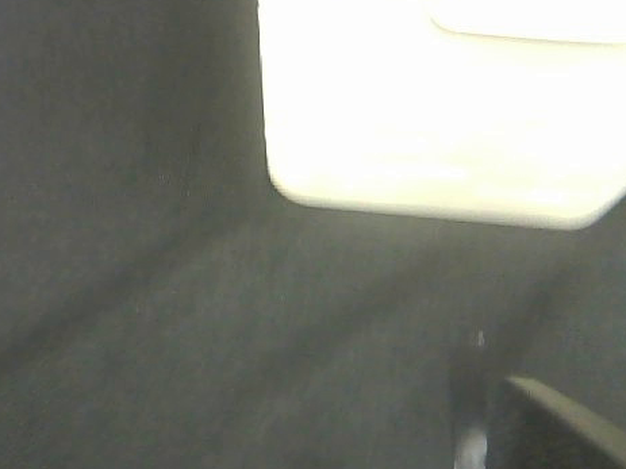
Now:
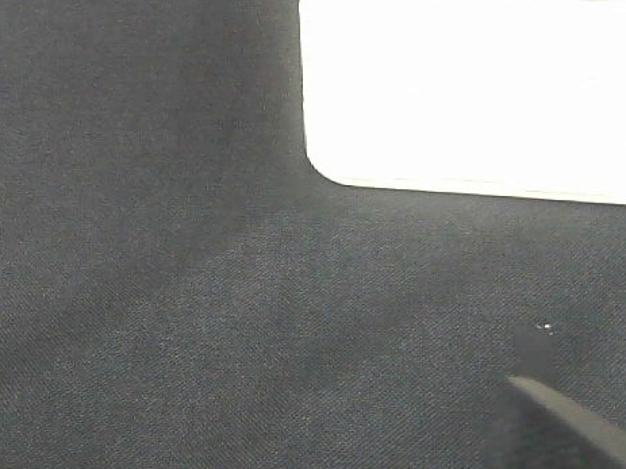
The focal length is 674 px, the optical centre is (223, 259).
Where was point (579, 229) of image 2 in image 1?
[510, 245]
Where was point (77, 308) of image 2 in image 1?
[52, 320]
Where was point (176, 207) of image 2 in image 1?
[144, 220]
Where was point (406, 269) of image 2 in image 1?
[355, 283]
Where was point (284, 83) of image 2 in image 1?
[246, 94]
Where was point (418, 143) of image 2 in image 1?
[368, 170]
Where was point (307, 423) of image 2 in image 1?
[264, 429]
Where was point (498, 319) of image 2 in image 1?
[435, 331]
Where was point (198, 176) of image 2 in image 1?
[164, 188]
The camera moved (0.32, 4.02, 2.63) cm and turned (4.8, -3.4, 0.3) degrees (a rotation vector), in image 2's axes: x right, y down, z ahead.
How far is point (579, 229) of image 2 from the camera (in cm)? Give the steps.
Same point in image 1: (510, 245)
Lens distortion: small
Corrected for the turn = (510, 245) rotated by (-4.8, 3.4, -0.3) degrees = (559, 300)
Disparity in y = 300 - 229 = 71 px
Pixels from centre = 300 - 259 = 41 px
Depth = (focal length × move down - pixels from centre × move ahead) / disparity = (674 × 4.02 - 41 × 2.63) / 71 = (2709.48 - 107.83) / 71 = 2601.65 / 71 = 36.6 cm
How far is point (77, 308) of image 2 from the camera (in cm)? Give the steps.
Same point in image 1: (52, 320)
Lens distortion: small
Corrected for the turn = (52, 320) rotated by (-4.8, 3.4, -0.3) degrees = (93, 377)
Disparity in y = 377 - 308 = 69 px
Pixels from centre = 377 - 259 = 118 px
Depth = (focal length × move down - pixels from centre × move ahead) / disparity = (674 × 4.02 - 118 × 2.63) / 69 = (2709.48 - 310.34) / 69 = 2399.14 / 69 = 34.8 cm
